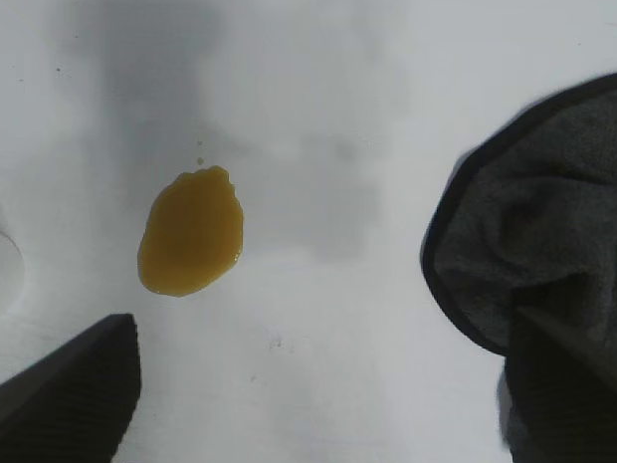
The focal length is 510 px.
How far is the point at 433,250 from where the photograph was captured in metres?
0.250

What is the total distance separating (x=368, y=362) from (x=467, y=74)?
15.3 cm

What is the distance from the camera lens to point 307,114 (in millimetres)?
267

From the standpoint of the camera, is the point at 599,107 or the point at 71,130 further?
the point at 71,130

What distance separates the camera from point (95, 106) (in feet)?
0.957

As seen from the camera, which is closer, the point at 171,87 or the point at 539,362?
the point at 539,362

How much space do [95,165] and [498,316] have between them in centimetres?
23.0

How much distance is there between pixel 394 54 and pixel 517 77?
6.0 centimetres

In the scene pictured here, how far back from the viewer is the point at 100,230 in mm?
293

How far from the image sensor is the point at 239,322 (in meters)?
0.279

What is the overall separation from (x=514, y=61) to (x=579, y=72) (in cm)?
3.0

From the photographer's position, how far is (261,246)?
0.275m

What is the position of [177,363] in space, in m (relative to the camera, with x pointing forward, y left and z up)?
(0.286, 0.072, -0.073)

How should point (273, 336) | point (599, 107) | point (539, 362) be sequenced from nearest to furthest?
point (539, 362)
point (599, 107)
point (273, 336)

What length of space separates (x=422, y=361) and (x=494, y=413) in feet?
0.135

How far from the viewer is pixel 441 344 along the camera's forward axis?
258 mm

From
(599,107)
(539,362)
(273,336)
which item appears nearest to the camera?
(539,362)

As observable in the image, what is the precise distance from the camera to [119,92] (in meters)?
0.289

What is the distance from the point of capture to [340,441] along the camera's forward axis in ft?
0.885

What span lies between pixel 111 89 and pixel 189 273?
11.5 cm

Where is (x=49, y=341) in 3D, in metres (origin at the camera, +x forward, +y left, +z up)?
(0.298, 0.148, -0.063)

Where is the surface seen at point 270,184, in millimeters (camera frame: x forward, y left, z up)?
(273, 21, 25)

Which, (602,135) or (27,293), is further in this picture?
(27,293)
